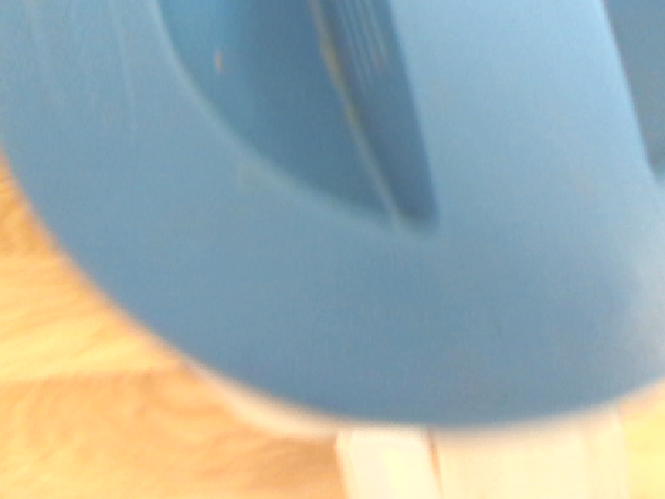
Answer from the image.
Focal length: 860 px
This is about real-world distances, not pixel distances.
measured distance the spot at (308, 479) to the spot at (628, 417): 0.14m
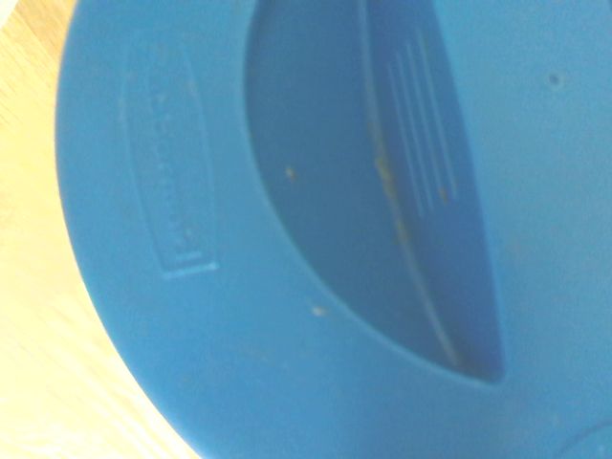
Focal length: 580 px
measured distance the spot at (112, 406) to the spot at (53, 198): 0.16m
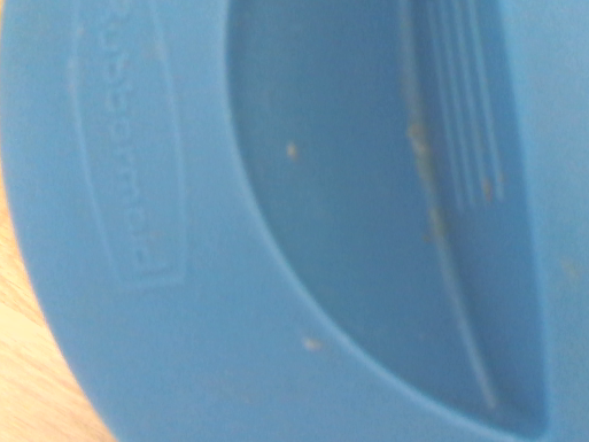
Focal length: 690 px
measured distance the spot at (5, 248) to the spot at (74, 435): 0.09m
